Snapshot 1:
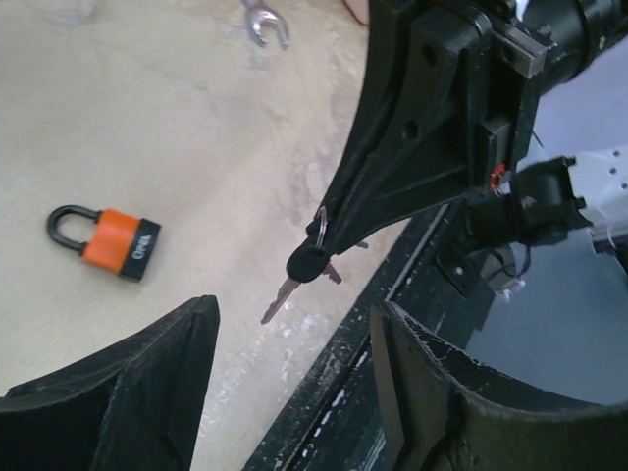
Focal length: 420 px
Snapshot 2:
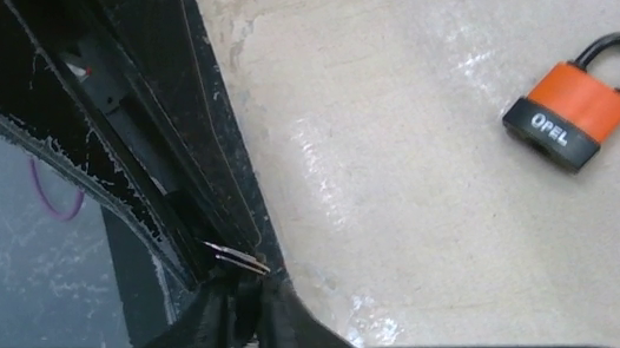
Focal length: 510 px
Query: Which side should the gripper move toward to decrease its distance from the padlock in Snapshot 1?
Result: left
